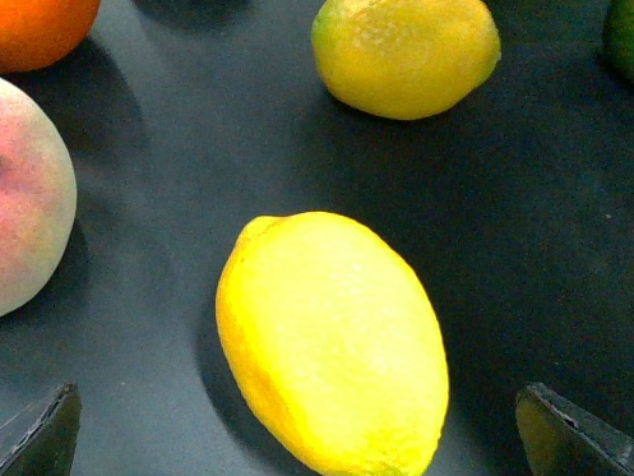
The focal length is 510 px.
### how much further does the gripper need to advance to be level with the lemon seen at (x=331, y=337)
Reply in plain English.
3.5 cm along the approach axis.

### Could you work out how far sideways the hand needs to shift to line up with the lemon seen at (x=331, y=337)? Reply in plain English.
It comes to 1.3 cm to the right.

